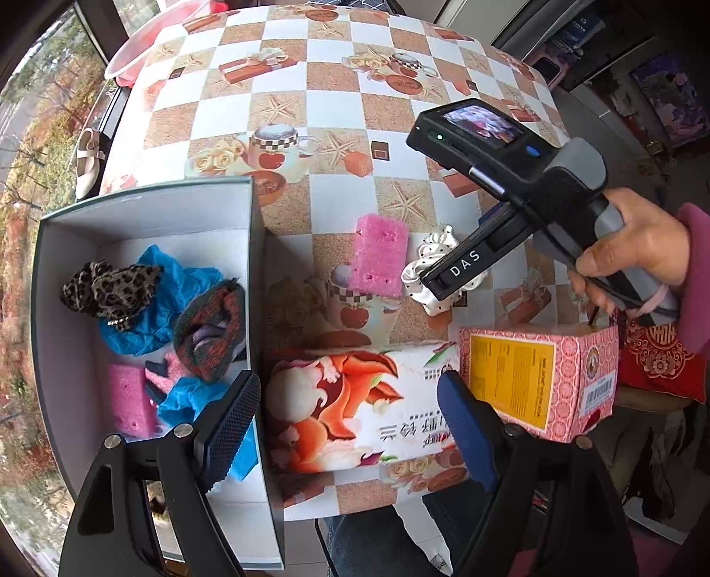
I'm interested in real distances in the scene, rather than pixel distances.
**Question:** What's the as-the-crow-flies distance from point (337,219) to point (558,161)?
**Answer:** 0.195 m

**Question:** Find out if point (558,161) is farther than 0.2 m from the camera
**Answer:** No

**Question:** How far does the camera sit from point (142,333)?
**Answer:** 0.189 m

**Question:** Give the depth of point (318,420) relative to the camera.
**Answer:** 0.174 m

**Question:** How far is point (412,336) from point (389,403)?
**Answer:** 0.091 m

